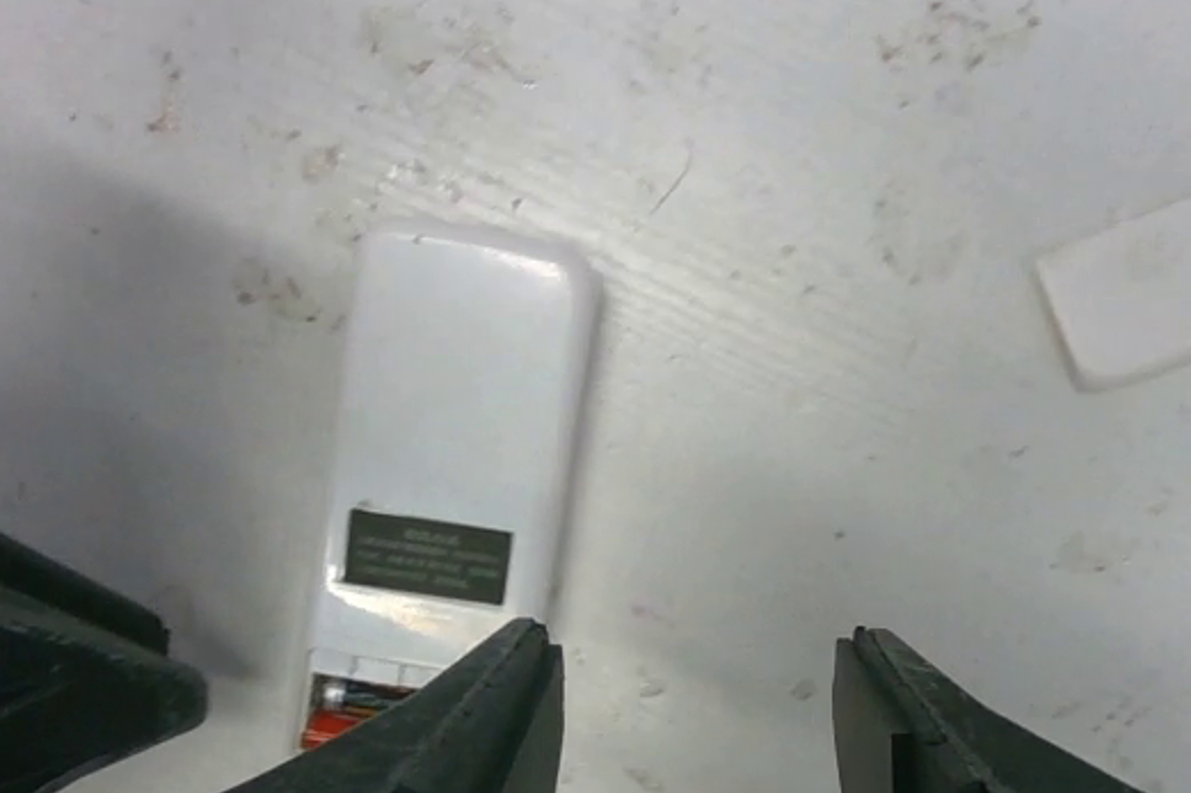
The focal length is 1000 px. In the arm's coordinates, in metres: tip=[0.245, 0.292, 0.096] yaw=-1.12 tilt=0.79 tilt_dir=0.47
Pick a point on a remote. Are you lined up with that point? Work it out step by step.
Remote: pixel (453, 462)
Spot straight below the gripper: (704, 559)
Gap right in the picture ≈ -0.056 m
Gap up in the picture ≈ 0.024 m
Picture right, in the arm's axes = (cos(yaw), sin(yaw)) = (cos(-1.12), sin(-1.12)) = (0.436, -0.900)
Picture up, in the arm's axes = (-sin(yaw), cos(yaw)) = (0.900, 0.436)
Move = gap right × picture right + gap up × picture up = -0.056 × (0.436, -0.900) + 0.024 × (0.900, 0.436) = (-0.003, 0.061) m
Target = tip + move = (0.245, 0.292) + (-0.003, 0.061) = (0.242, 0.353) m
Length of the move = √((-0.003)² + 0.061²) = 0.061 m
Lined up (within 0.02 m)? 0.061 ≥ 0.02, so no
